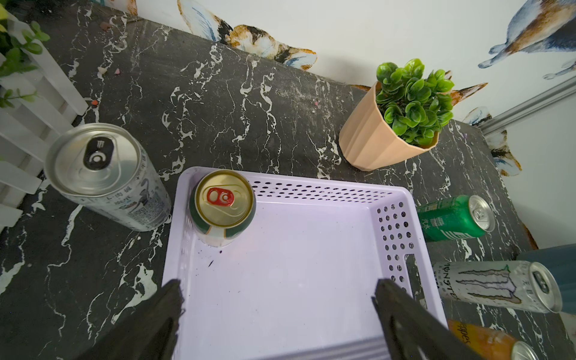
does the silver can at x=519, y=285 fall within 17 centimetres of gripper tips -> No.
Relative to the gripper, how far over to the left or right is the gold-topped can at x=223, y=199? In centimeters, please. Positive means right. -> -5.6
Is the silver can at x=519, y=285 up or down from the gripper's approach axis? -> down
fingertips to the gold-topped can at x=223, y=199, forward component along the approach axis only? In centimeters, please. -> 9.9
